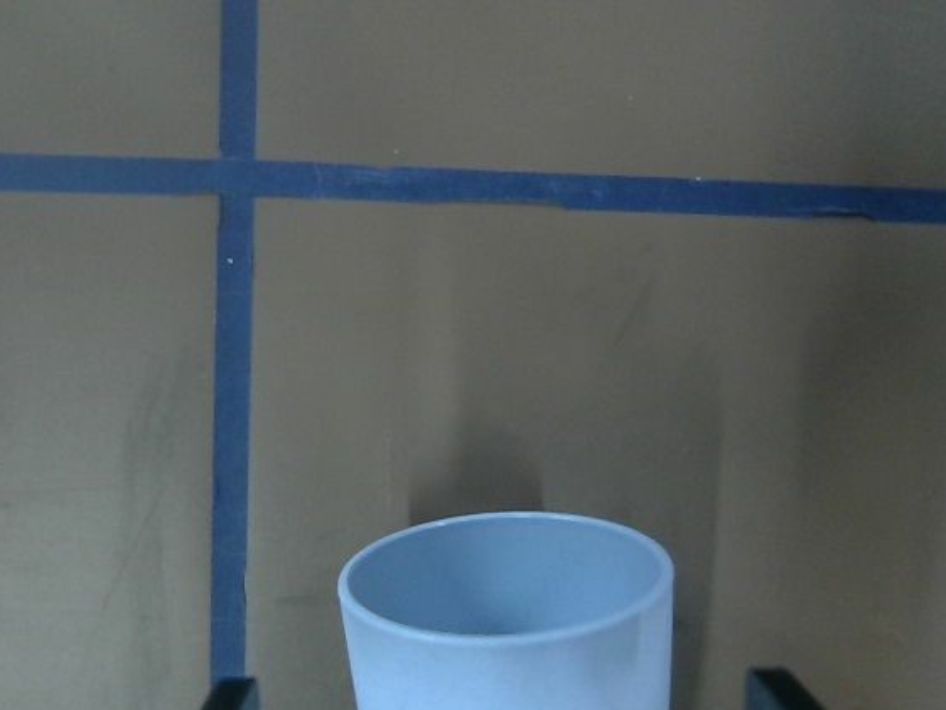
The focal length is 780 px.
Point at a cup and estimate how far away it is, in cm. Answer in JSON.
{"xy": [506, 677], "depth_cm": 15.3}
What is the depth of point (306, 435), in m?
0.223
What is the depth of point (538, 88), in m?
0.218
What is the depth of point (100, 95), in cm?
21.3
